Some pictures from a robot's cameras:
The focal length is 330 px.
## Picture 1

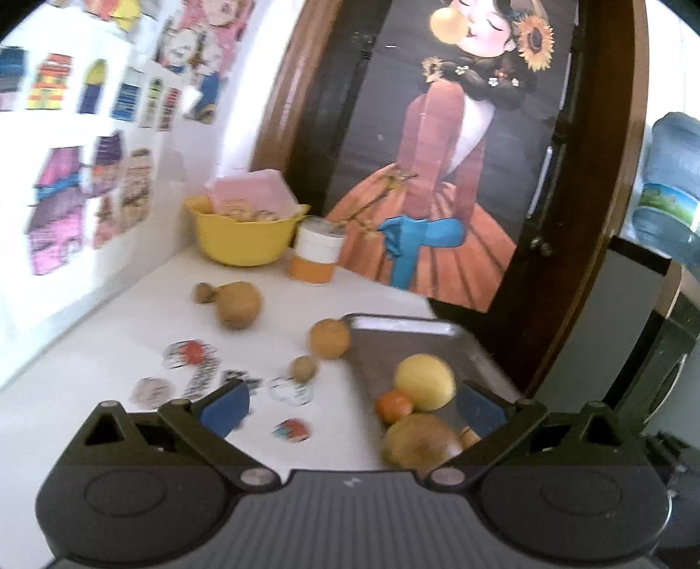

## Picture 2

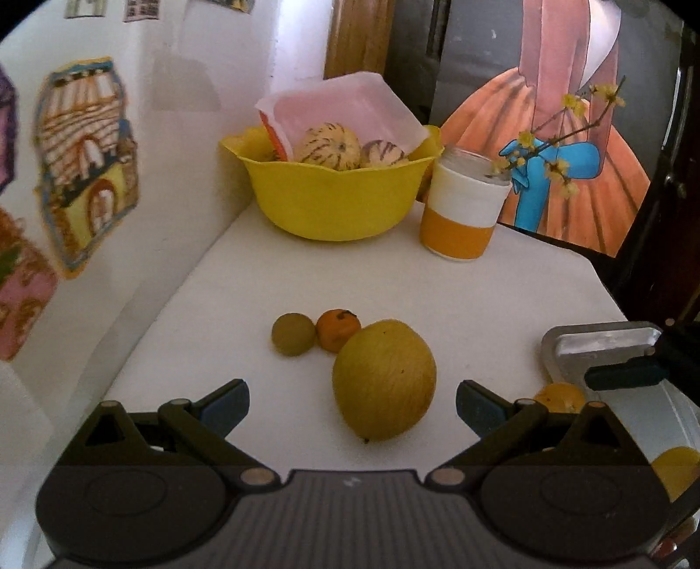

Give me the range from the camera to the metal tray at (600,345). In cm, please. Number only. 23.7
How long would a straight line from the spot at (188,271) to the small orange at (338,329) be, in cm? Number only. 15.1
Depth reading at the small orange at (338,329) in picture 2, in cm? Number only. 20.6
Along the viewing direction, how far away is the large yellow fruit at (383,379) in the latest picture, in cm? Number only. 15.0
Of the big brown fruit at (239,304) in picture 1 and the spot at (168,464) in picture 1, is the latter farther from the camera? No
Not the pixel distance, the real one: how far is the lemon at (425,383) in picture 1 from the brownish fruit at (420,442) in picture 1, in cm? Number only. 8.8
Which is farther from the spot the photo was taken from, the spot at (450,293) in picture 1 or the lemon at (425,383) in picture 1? spot at (450,293) in picture 1
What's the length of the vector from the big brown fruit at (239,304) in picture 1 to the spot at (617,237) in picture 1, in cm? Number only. 90.5
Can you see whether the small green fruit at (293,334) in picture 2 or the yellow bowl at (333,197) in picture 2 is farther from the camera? yellow bowl
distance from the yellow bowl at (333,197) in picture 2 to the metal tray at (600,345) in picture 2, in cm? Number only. 27.8
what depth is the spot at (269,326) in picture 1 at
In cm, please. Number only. 40.0
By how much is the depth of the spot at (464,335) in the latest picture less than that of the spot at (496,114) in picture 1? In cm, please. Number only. 51.5
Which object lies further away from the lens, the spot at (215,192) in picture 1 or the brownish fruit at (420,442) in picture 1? spot at (215,192) in picture 1
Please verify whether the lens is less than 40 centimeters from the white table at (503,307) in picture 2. Yes
